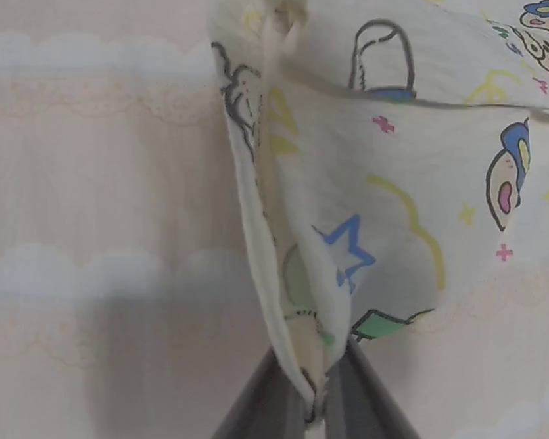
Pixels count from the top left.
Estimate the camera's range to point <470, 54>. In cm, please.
9.3 centimetres

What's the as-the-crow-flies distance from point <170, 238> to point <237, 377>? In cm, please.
4.7 centimetres

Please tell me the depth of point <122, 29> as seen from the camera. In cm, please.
11.1 centimetres

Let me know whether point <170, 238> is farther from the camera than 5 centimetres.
yes

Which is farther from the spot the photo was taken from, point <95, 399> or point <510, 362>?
point <510, 362>

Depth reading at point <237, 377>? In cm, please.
10.3 centimetres

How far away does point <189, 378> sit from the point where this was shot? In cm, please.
10.1 centimetres

